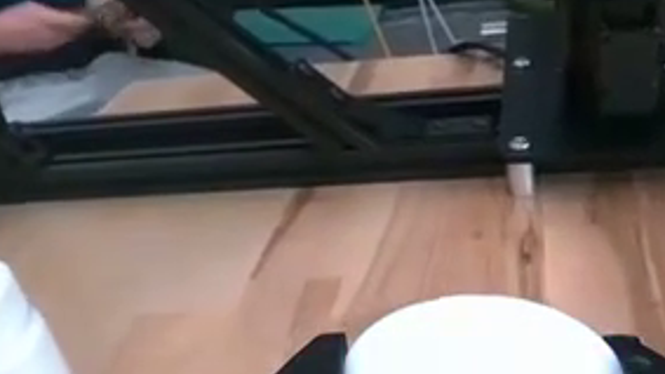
A string stretched from the surface at [623, 50] to the surface at [62, 330] would measure 28.0 cm.
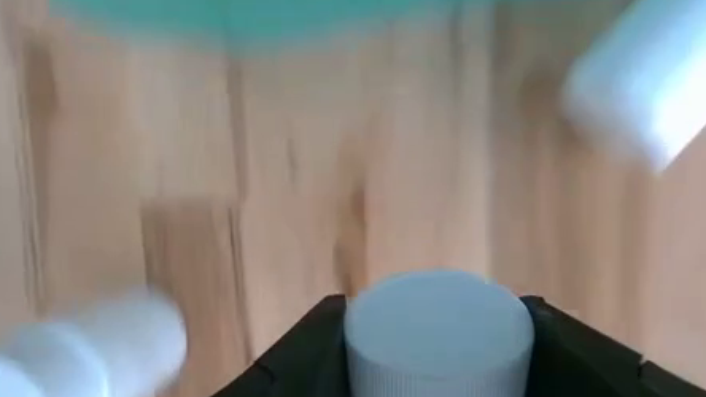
A string stretched from the surface at [142, 188] to the held bottle seen at [438, 356] would measure 16.1 cm.
